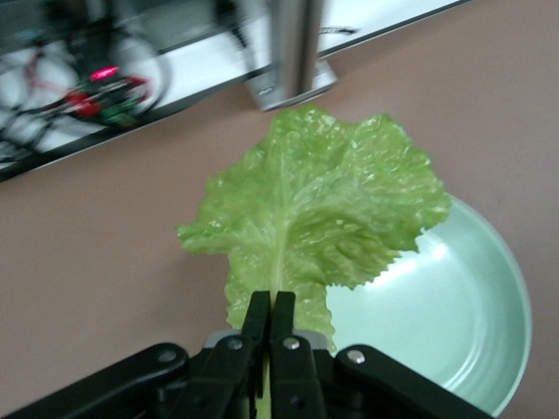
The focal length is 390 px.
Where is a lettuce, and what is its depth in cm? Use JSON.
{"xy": [324, 202], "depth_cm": 19.3}
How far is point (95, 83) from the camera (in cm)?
36.2
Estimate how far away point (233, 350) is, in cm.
11.7
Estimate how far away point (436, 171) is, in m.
0.38
